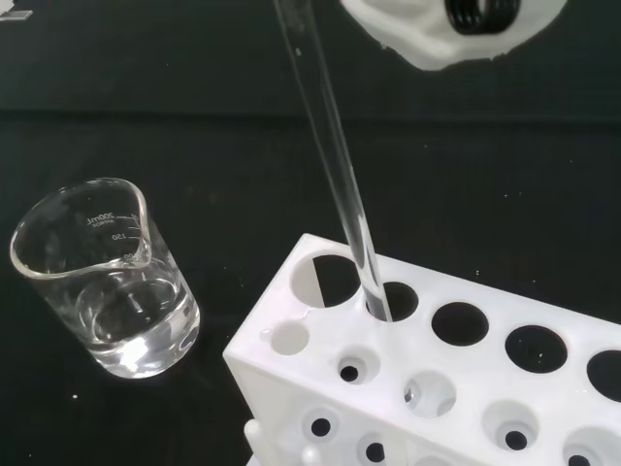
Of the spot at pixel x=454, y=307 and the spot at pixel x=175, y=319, the spot at pixel x=454, y=307 is higher.
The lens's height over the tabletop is 290mm.
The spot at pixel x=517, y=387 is 88mm above the tabletop.
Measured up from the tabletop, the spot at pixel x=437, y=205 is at 0mm.
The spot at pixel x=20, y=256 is 94mm above the tabletop.
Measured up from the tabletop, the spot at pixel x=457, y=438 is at 88mm.
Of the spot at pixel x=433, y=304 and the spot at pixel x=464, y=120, the spot at pixel x=433, y=304 is higher.
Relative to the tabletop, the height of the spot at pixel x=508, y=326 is 88mm.
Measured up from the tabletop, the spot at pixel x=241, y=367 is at 82mm.
